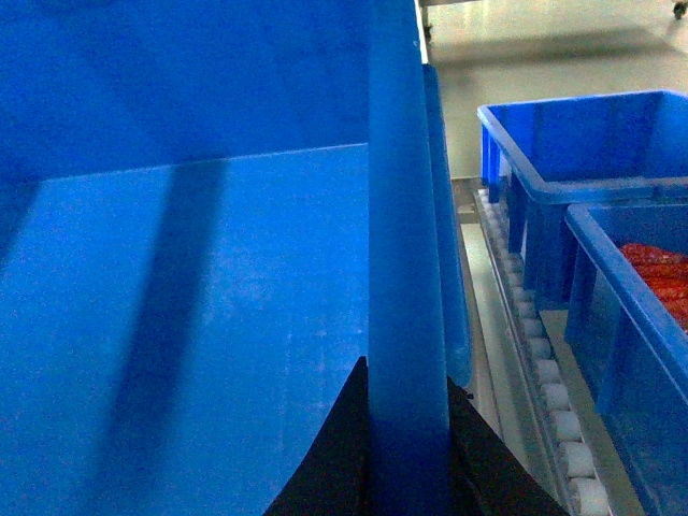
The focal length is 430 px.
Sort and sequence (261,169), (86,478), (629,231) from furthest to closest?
1. (629,231)
2. (261,169)
3. (86,478)

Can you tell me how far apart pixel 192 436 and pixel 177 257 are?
0.123 m

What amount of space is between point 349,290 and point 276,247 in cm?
6.0

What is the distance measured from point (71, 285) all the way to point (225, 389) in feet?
0.486

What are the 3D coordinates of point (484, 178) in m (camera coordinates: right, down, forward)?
(0.252, -0.166, 0.814)

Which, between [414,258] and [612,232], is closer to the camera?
[414,258]

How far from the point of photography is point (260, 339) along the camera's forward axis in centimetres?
26.3

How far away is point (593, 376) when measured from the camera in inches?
17.30

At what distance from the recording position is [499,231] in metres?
0.742

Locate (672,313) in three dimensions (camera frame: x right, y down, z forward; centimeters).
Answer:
(27.4, 4.0, 36.5)

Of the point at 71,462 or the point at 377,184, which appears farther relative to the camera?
the point at 71,462

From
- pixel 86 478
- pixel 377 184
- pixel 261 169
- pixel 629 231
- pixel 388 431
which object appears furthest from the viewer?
pixel 629 231

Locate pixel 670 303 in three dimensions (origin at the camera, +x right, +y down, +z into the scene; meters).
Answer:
(0.280, 0.033, 0.376)

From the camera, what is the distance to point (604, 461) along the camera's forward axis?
1.319 feet

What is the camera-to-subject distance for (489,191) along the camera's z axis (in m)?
0.804

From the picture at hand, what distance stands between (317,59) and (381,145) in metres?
0.167

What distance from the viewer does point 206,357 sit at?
0.263 meters

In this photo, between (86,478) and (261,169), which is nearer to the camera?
(86,478)

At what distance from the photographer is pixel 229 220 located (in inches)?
12.20

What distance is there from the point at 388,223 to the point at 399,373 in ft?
0.121

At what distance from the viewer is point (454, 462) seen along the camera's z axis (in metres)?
0.072

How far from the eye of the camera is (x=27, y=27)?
0.234 meters

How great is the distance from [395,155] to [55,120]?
0.981 ft
